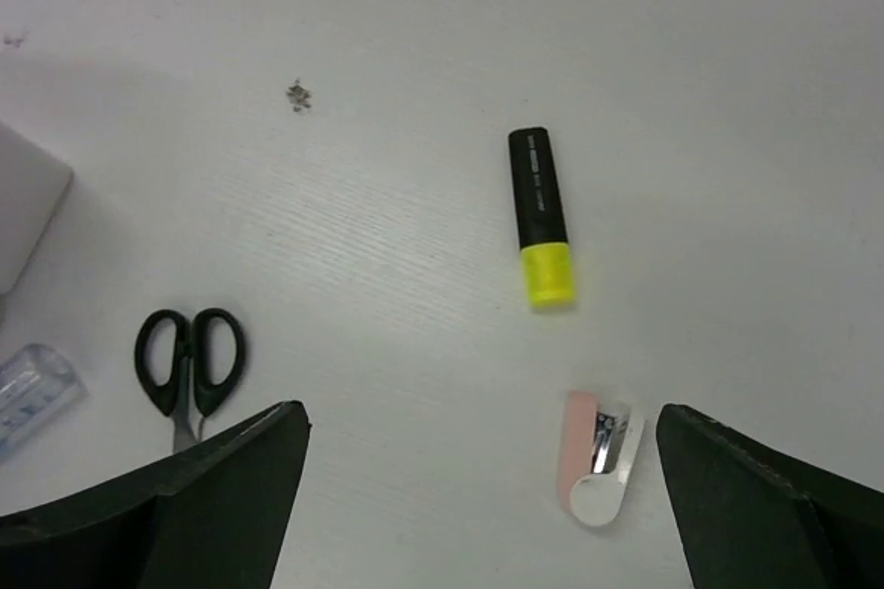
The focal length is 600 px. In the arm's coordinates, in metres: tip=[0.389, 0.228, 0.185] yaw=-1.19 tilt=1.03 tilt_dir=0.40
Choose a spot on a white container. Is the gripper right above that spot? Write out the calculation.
White container: at (35, 180)
Where the gripper would land: (496, 428)
Offset right in the picture ≈ -0.266 m
Offset up in the picture ≈ 0.143 m
Picture right, in the arm's axes = (cos(yaw), sin(yaw)) = (cos(-1.19), sin(-1.19)) = (0.372, -0.928)
Picture up, in the arm's axes = (-sin(yaw), cos(yaw)) = (0.928, 0.372)
Move = offset right × picture right + offset up × picture up = -0.266 × (0.372, -0.928) + 0.143 × (0.928, 0.372) = (0.034, 0.300) m
Target = tip + move = (0.389, 0.228) + (0.034, 0.300) = (0.423, 0.528) m
Length of the move = √(0.034² + 0.300²) = 0.302 m
Lined up (within 0.02 m)? 0.302 ≥ 0.02, so no
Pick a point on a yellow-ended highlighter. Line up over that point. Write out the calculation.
Yellow-ended highlighter: at (546, 251)
Where the gripper would land: (496, 428)
Offset right in the picture ≈ 0.028 m
Offset up in the picture ≈ 0.095 m
Picture right, in the arm's axes = (cos(yaw), sin(yaw)) = (cos(-1.19), sin(-1.19)) = (0.372, -0.928)
Picture up, in the arm's axes = (-sin(yaw), cos(yaw)) = (0.928, 0.372)
Move = offset right × picture right + offset up × picture up = 0.028 × (0.372, -0.928) + 0.095 × (0.928, 0.372) = (0.099, 0.009) m
Target = tip + move = (0.389, 0.228) + (0.099, 0.009) = (0.488, 0.237) m
Length of the move = √(0.099² + 0.009²) = 0.099 m
Lined up before the move (within 0.02 m)? 0.099 ≥ 0.02, so no
